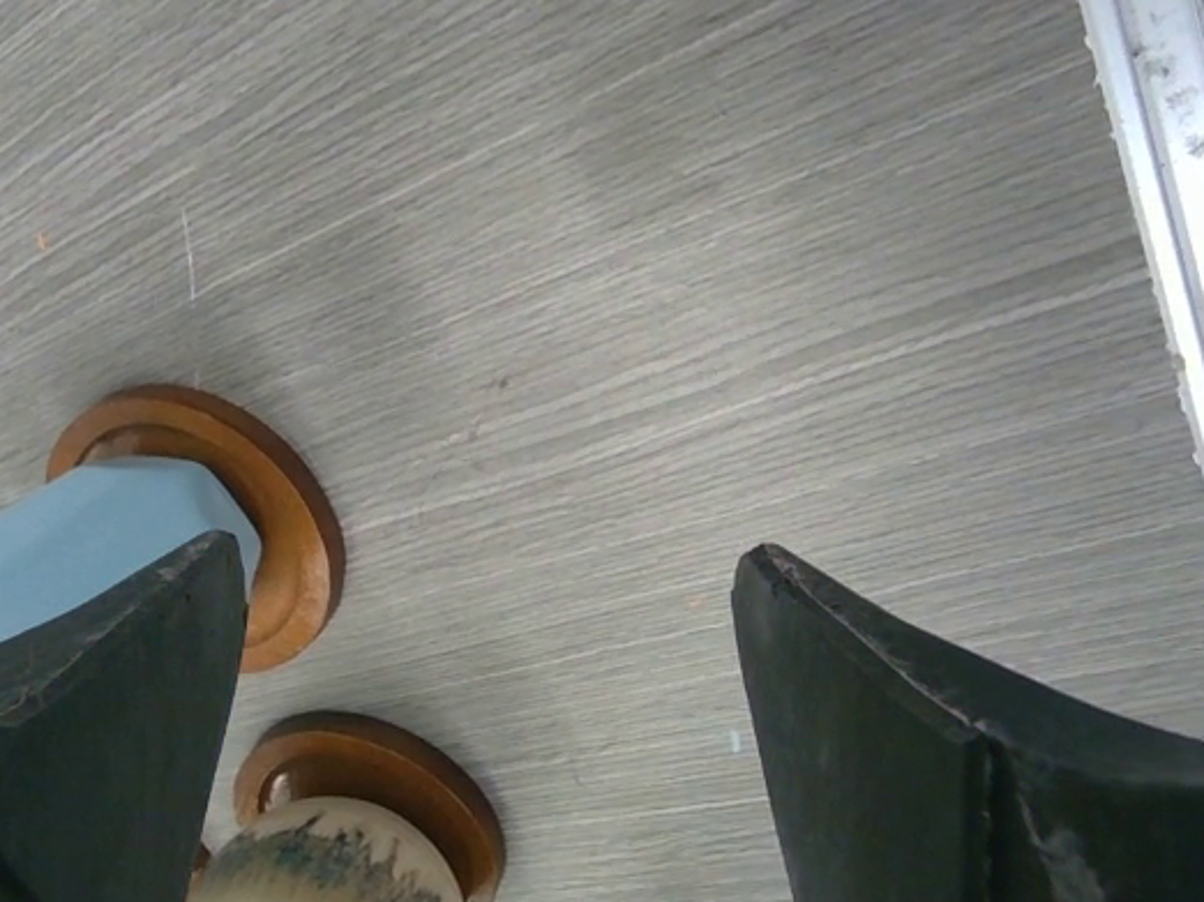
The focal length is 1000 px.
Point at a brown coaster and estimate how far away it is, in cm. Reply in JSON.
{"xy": [326, 753], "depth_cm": 36.4}
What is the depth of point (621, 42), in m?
0.239
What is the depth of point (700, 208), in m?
0.250
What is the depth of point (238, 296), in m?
0.302
